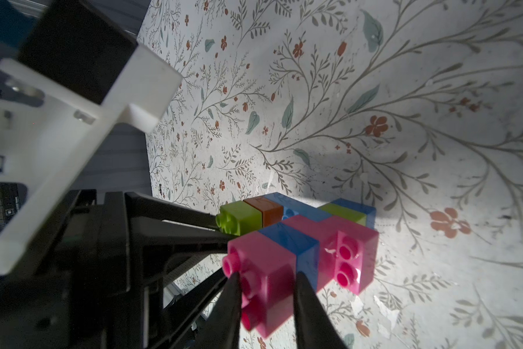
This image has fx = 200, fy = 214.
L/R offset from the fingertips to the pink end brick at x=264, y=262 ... Left 0.3 centimetres.
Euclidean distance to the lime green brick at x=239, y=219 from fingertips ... 4.9 centimetres.
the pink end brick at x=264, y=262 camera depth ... 8.7 centimetres.
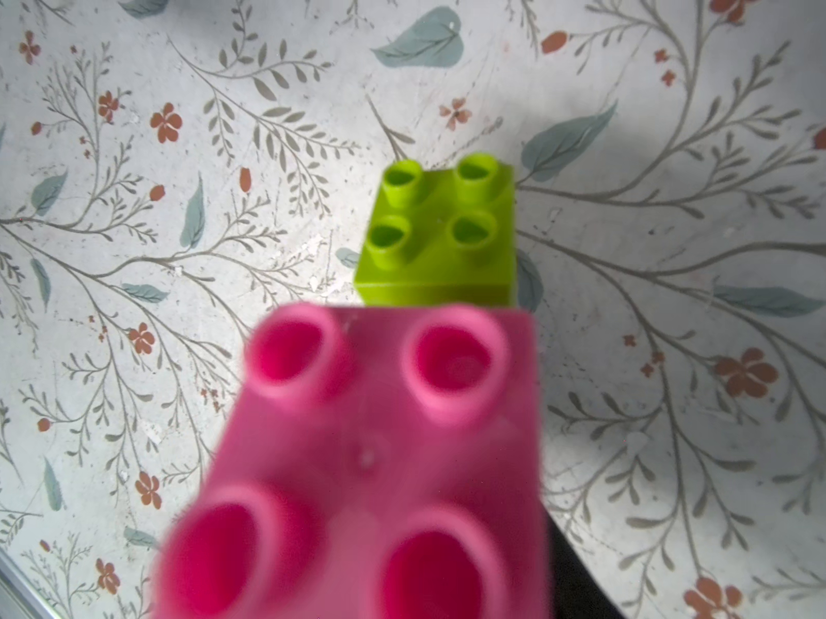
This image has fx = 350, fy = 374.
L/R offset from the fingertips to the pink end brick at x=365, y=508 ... Left 1.0 centimetres.
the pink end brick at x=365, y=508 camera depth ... 4.3 centimetres.
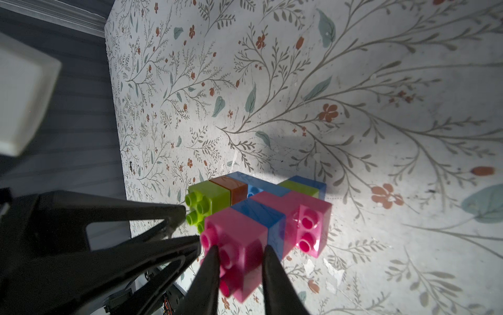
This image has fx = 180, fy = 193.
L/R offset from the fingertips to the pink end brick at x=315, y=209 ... Right 4.6 centimetres.
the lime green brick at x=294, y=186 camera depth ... 15.6 centimetres.
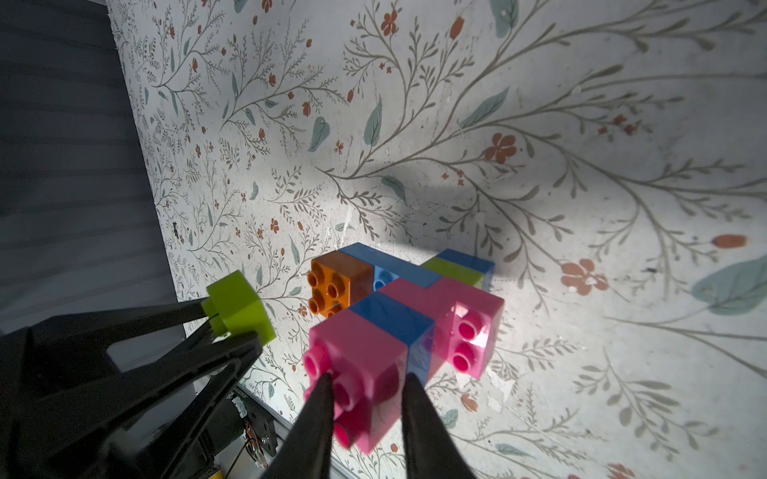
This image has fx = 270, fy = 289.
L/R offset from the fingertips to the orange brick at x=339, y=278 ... Left 1.8 centimetres.
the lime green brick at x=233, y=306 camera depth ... 13.7 centimetres.
